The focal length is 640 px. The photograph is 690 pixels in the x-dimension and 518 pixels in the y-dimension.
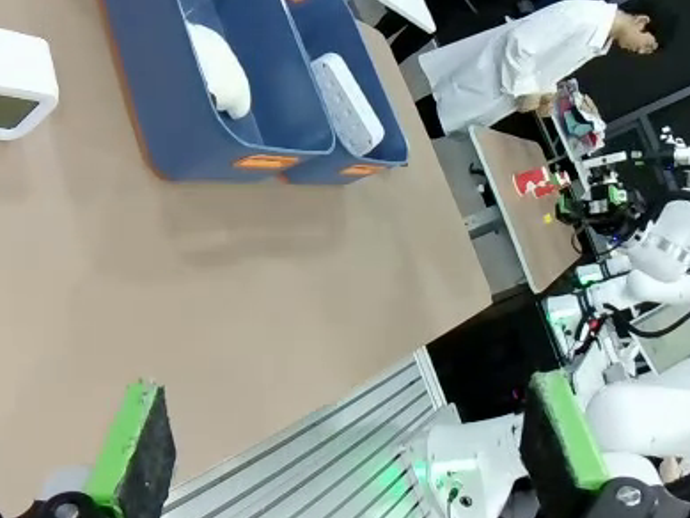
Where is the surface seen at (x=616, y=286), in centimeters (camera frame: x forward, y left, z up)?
(221.0, -99.0, -10.9)

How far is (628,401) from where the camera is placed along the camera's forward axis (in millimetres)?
880

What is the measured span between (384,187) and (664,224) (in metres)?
0.511

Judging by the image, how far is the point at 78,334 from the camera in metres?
0.433

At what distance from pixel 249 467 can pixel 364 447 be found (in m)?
0.264

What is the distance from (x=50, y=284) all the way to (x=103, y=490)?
1.192 ft

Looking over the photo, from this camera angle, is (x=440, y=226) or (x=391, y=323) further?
(x=440, y=226)

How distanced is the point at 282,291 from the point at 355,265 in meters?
0.168

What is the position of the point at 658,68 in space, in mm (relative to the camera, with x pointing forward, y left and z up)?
(4057, -2235, 1332)

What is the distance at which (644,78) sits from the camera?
4.124m

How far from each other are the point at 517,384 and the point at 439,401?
112.4cm

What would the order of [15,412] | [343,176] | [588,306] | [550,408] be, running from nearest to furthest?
[550,408] → [15,412] → [343,176] → [588,306]

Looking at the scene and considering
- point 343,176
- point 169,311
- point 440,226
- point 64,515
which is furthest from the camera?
point 440,226

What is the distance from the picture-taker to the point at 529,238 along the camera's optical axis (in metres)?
2.120

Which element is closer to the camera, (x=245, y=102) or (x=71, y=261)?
(x=71, y=261)

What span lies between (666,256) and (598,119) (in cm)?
347.0

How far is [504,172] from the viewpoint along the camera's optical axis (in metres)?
2.134

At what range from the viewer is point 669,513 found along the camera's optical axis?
0.097m

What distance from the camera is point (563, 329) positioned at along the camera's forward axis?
2.094m

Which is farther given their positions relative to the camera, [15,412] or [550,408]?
[15,412]

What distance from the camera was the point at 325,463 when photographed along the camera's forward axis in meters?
0.840

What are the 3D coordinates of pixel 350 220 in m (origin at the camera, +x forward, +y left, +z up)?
(0.839, -0.007, 0.050)

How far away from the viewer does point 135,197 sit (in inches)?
20.78
